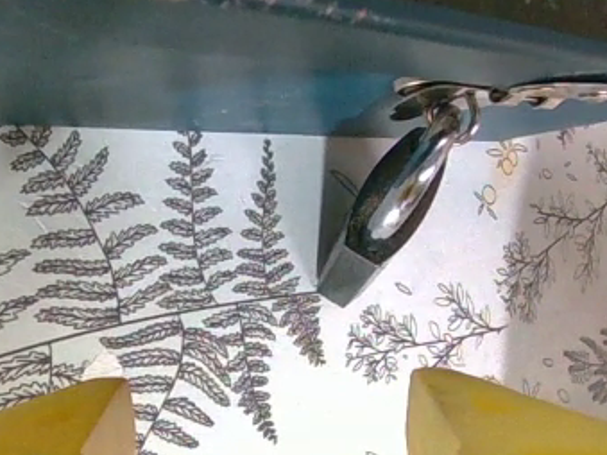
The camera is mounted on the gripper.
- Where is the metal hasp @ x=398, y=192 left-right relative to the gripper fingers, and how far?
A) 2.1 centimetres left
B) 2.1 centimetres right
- B)
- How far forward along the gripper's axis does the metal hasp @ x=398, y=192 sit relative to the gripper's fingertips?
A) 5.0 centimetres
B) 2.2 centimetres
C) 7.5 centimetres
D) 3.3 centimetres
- D)
